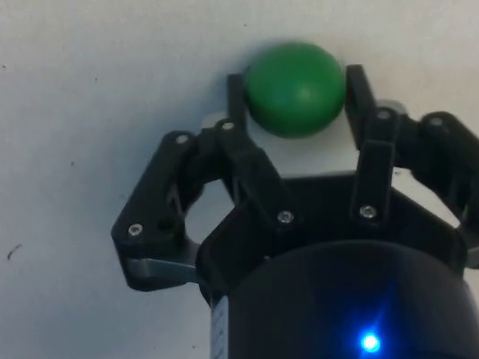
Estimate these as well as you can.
Operator: Is the small green ball's width under 4 inches? Write 1 for yes and 0 for no.
Robot: 1
Operator: The small green ball — depth? Roughly is fine.
Robot: Looks like 9 inches.
